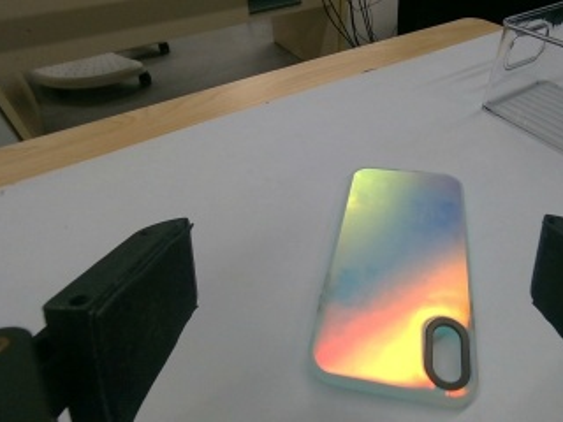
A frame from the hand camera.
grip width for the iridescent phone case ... 2.9 in
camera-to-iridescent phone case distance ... 7.1 in
